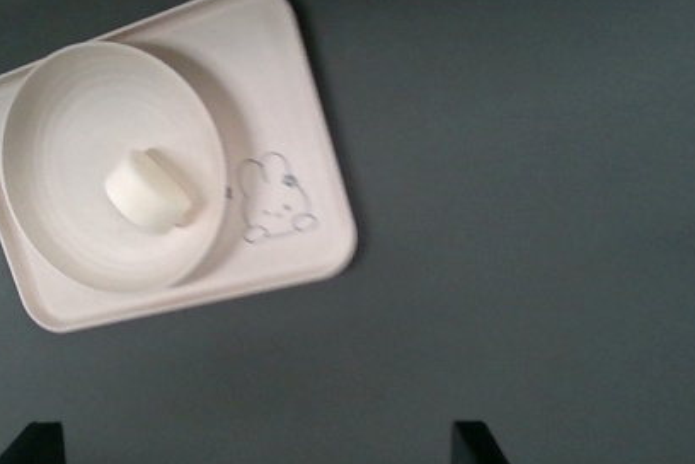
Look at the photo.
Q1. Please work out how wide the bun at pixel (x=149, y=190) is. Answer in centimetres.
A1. About 6.5 centimetres.

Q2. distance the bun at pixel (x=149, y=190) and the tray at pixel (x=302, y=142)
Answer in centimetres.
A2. About 11.9 centimetres.

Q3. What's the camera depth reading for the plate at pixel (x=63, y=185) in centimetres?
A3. About 53.8 centimetres.

